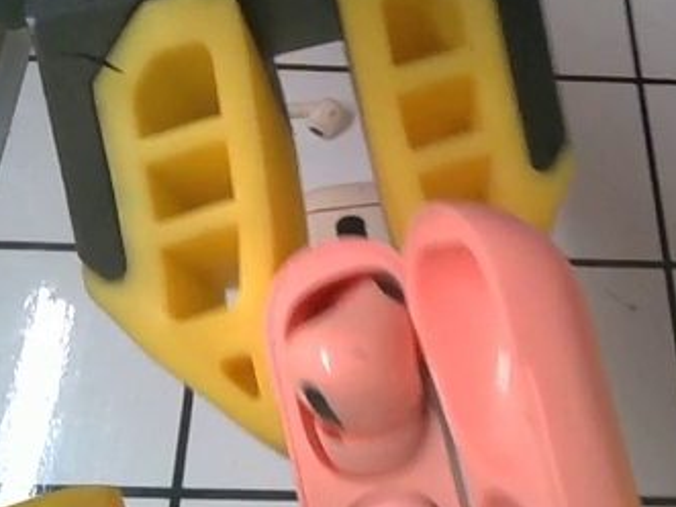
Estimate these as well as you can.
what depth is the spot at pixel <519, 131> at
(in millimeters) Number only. 104
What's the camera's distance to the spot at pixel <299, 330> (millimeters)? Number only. 97
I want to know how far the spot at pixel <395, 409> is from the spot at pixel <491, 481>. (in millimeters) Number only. 14
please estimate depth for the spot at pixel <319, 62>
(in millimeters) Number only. 394
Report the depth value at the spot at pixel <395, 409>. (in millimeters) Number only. 94
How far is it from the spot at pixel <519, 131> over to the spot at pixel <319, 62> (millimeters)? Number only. 303
